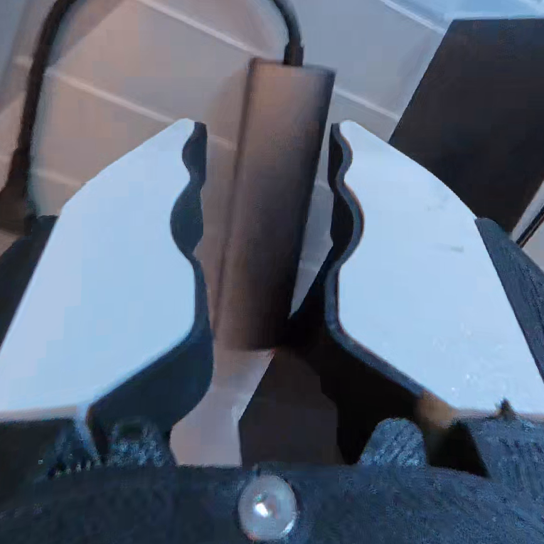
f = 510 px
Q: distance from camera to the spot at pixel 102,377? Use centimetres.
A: 7cm
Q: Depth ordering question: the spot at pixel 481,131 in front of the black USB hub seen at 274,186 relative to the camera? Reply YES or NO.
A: YES
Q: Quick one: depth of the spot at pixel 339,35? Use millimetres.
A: 164mm
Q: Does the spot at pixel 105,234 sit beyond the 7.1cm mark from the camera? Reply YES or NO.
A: YES
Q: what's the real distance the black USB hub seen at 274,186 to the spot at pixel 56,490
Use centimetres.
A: 13cm
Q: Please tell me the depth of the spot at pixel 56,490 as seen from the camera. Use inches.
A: 2in
